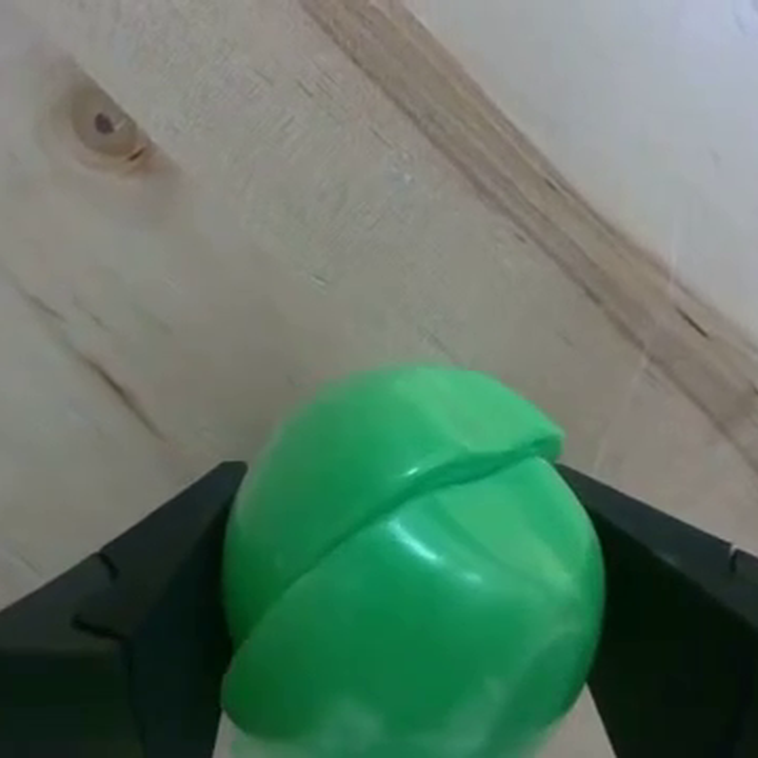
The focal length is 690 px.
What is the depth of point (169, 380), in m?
0.106
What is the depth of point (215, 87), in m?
0.104
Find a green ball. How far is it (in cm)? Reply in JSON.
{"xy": [413, 556], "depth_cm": 6.9}
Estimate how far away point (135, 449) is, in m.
0.106
